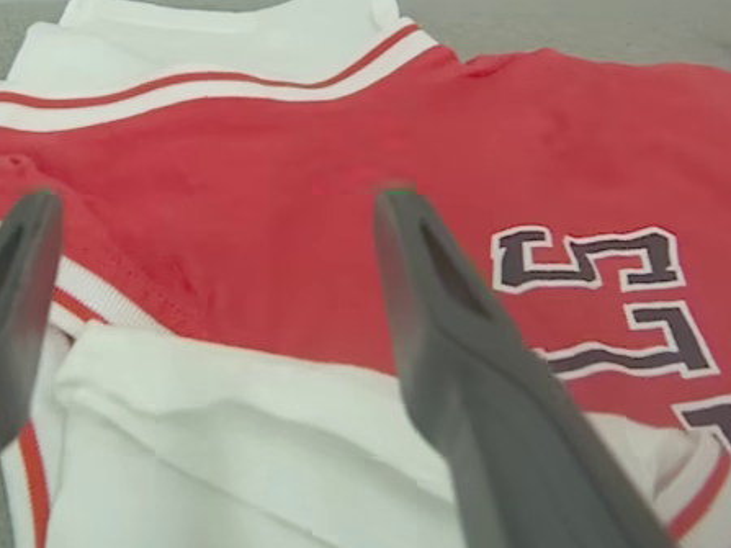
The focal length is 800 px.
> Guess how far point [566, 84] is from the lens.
31.0 centimeters
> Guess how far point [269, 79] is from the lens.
27.0 centimeters
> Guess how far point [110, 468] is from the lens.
16.6 centimeters
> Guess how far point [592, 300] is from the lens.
23.9 centimeters
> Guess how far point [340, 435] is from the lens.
17.6 centimeters
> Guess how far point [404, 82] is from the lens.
28.8 centimeters
